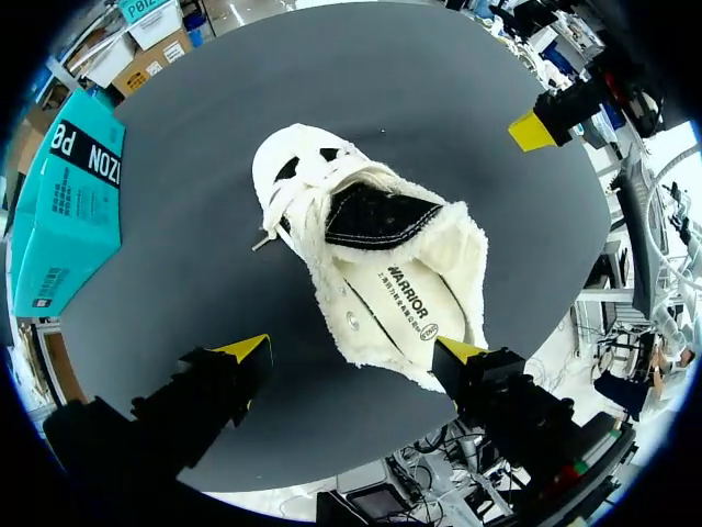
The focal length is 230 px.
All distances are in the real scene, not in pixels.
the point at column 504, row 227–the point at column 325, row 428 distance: 11.1 inches
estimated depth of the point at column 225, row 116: 8.1 inches
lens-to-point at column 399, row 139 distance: 8.6 inches
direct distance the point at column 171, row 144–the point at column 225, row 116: 3.2 inches
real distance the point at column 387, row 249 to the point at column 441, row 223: 1.0 inches
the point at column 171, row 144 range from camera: 7.7 inches
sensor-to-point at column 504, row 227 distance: 8.6 inches
